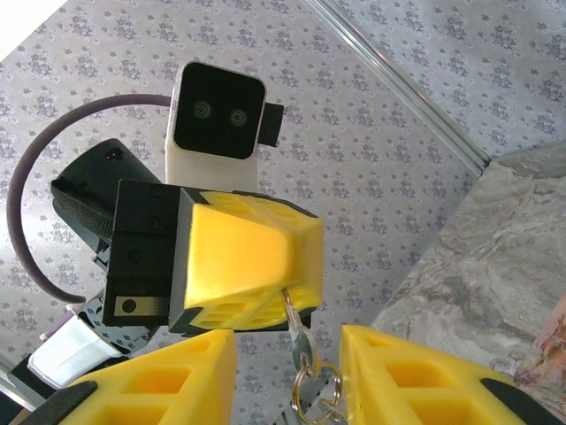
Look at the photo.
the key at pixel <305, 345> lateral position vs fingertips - 0.2 in to the right
